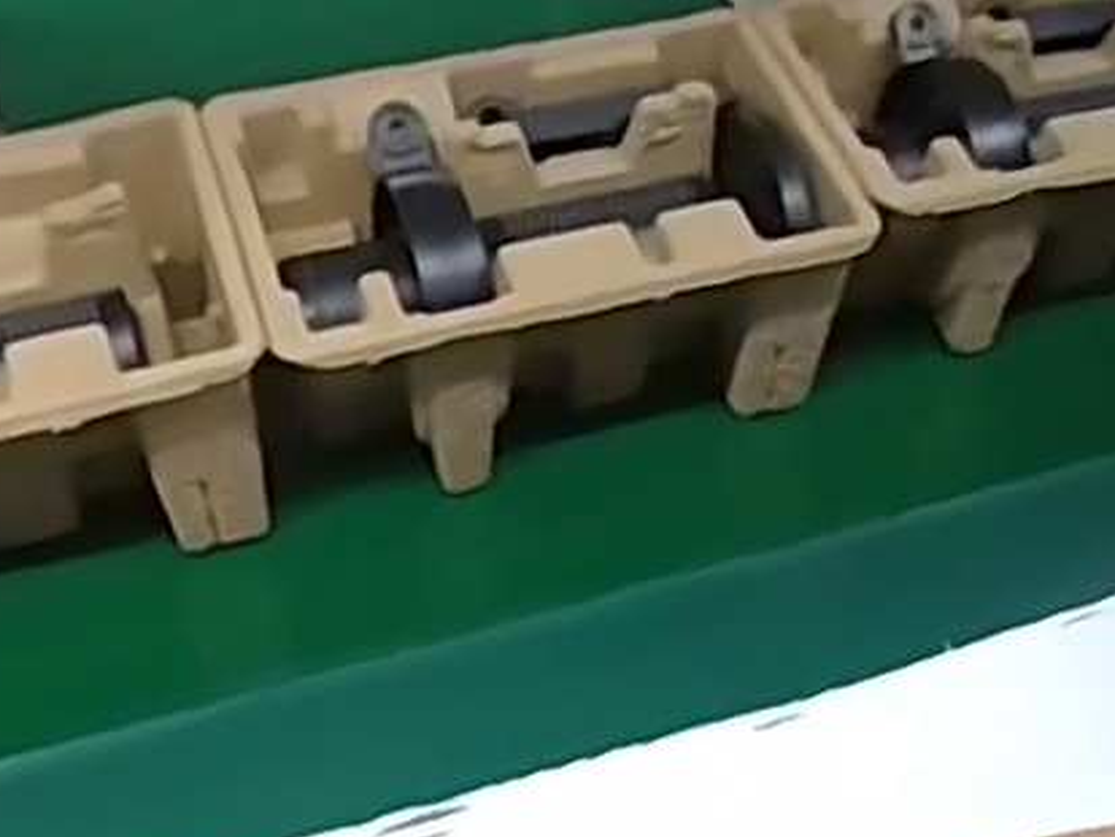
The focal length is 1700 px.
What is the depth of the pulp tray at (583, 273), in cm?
67.6
